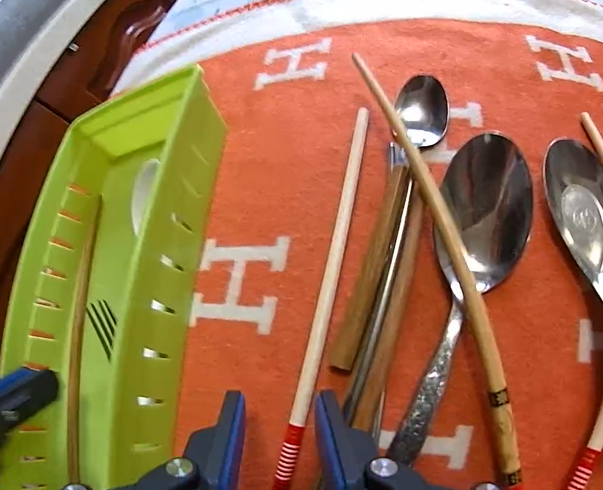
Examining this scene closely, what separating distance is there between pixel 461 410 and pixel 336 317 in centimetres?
6.2

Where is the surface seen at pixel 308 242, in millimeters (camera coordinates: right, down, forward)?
(3, -1, 156)

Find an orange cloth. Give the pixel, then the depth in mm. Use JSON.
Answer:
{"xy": [255, 214], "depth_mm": 171}

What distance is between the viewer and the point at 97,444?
150 mm

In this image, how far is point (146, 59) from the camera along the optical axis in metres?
0.296

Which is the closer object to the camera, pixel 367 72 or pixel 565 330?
pixel 565 330

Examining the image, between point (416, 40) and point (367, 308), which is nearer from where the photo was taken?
point (367, 308)

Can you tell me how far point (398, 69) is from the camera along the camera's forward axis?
180 mm

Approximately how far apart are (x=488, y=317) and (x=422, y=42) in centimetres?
16.9

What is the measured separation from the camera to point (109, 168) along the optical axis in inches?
9.18

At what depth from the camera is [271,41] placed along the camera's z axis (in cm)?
23.0

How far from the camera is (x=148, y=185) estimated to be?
17.3 cm

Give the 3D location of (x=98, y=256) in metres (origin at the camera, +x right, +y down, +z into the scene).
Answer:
(-0.131, 0.003, 0.201)

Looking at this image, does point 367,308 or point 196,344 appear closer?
point 367,308

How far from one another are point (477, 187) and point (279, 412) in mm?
118

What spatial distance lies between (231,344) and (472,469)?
0.114 meters

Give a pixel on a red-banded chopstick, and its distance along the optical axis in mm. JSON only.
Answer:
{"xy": [323, 317], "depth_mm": 137}

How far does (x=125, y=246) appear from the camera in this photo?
0.194m

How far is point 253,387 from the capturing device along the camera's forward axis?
138mm
